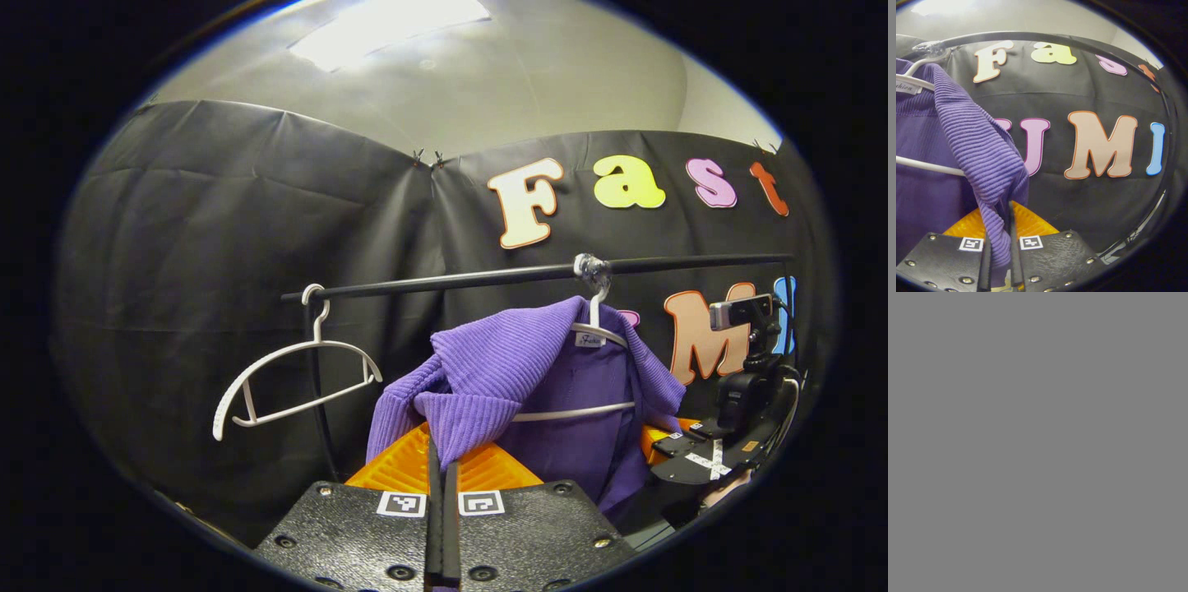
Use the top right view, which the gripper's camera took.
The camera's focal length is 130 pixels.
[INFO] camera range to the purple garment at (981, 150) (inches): 3.6
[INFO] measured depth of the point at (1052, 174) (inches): 20.8
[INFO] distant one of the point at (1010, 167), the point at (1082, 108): point at (1082, 108)
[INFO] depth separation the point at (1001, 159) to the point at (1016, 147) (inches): 17.3
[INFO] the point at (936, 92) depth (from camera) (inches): 3.0
